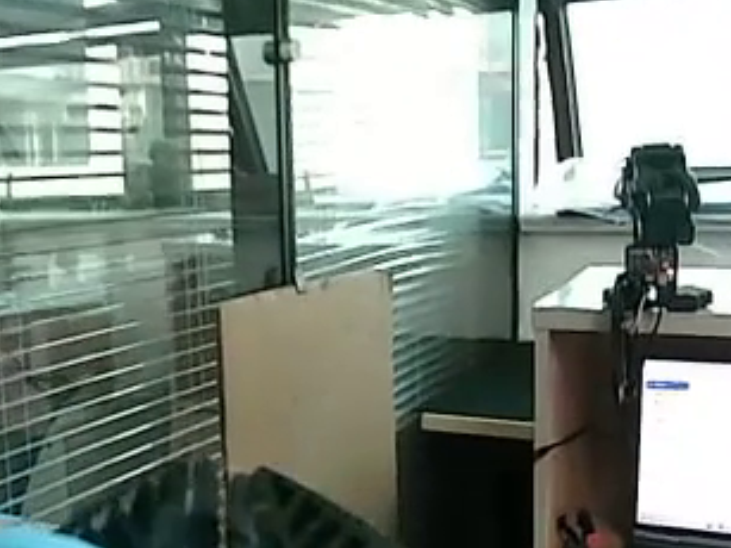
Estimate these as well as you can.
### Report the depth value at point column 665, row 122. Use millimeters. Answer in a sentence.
From where the picture was taken, point column 665, row 122 is about 2356 mm away.

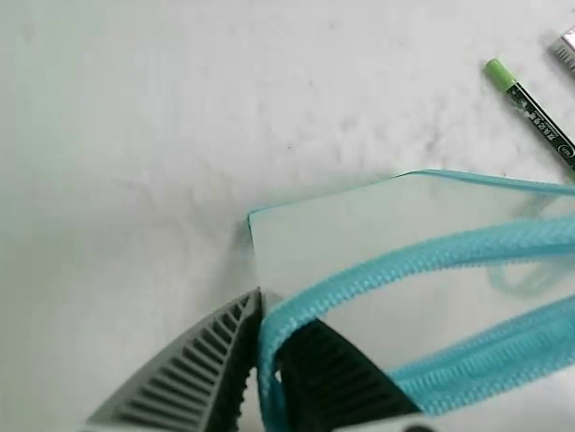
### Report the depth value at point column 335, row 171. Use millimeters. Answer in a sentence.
From where the picture was taken, point column 335, row 171 is about 306 mm away.

